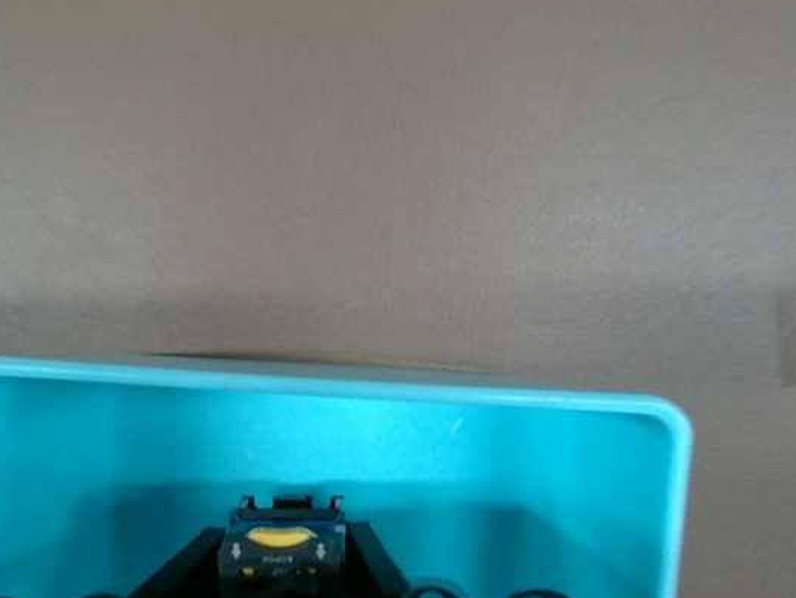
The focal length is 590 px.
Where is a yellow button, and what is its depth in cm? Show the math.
Location: (288, 536)
Endpoints: (247, 537), (315, 537)
Span in pixels = 315 - 247 = 68 px
Actual span ≈ 1.5 cm
Depth = focal length * actual span / span in pixels = 590 * 1.5 / 68 = 13.0 cm
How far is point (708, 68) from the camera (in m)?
0.169
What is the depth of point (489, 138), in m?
0.173
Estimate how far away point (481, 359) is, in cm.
17.7
